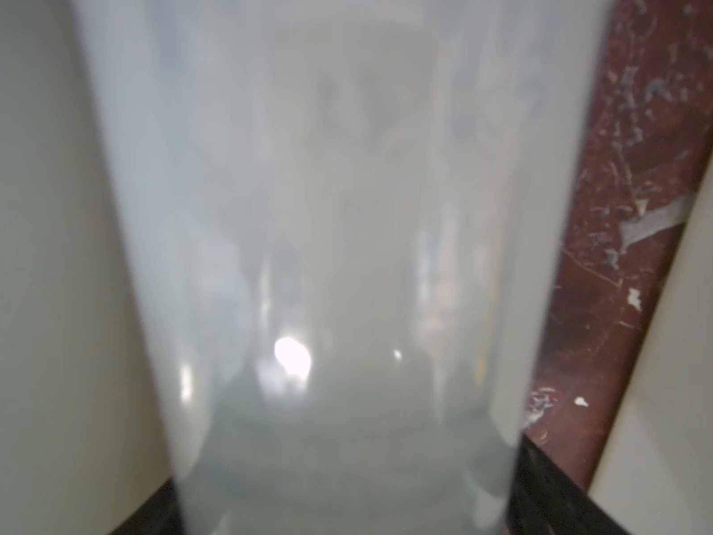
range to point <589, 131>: 8 centimeters.
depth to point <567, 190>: 9 centimeters.
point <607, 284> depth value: 10 centimeters.
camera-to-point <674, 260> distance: 9 centimeters.
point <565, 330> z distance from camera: 10 centimeters.
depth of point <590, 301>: 10 centimeters.
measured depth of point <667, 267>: 9 centimeters.
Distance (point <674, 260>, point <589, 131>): 5 centimeters.
